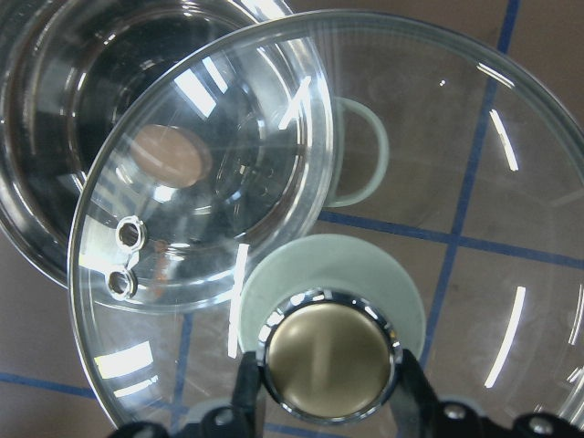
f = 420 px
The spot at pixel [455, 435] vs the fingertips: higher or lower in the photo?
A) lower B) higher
A)
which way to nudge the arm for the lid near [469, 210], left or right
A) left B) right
B)
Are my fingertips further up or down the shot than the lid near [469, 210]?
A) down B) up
A)
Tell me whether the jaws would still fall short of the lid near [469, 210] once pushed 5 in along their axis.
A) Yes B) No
A)
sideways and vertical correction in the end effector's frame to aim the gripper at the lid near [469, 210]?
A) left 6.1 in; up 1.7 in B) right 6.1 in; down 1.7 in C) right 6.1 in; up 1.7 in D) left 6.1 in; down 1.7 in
C)
